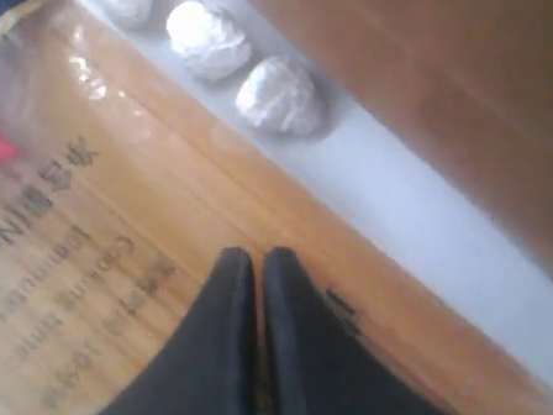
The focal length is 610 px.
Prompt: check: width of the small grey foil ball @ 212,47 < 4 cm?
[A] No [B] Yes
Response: B

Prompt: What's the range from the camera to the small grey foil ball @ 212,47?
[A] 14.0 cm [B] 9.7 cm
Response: A

